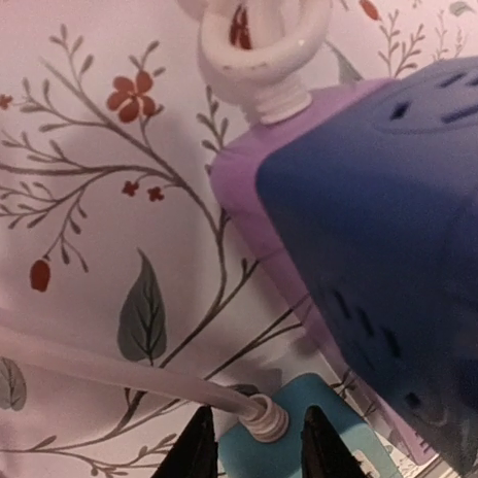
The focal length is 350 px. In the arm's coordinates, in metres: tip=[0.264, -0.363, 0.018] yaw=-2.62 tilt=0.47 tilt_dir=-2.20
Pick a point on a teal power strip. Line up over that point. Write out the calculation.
Teal power strip: pixel (258, 468)
Where the gripper would land: (240, 395)
Offset right in the image ≈ 0.000 m
Offset up in the image ≈ -0.023 m
Image right, in the arm's axes = (cos(yaw), sin(yaw)) = (cos(-2.62), sin(-2.62)) = (-0.867, -0.498)
Image up, in the arm's axes = (-sin(yaw), cos(yaw)) = (0.498, -0.867)
Move = offset right × image right + offset up × image up = 0.000 × (-0.867, -0.498) + (-0.023) × (0.498, -0.867) = (-0.011, 0.020) m
Goal = tip + move = (0.264, -0.363) + (-0.011, 0.020) = (0.253, -0.343) m
Length of the move = √((-0.011)² + 0.020²) = 0.023 m
Lined up already (within 0.02 m)? 0.023 ≥ 0.02, so no
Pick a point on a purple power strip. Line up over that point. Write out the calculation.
Purple power strip: pixel (235, 167)
Where the gripper would land: (240, 395)
Offset right in the image ≈ -0.004 m
Offset up in the image ≈ 0.070 m
Image right, in the arm's axes = (cos(yaw), sin(yaw)) = (cos(-2.62), sin(-2.62)) = (-0.867, -0.498)
Image up, in the arm's axes = (-sin(yaw), cos(yaw)) = (0.498, -0.867)
Move = offset right × image right + offset up × image up = -0.004 × (-0.867, -0.498) + 0.070 × (0.498, -0.867) = (0.038, -0.059) m
Goal = tip + move = (0.264, -0.363) + (0.038, -0.059) = (0.302, -0.422) m
Length of the move = √(0.038² + (-0.059)²) = 0.070 m
Lined up already (within 0.02 m)? 0.070 ≥ 0.02, so no
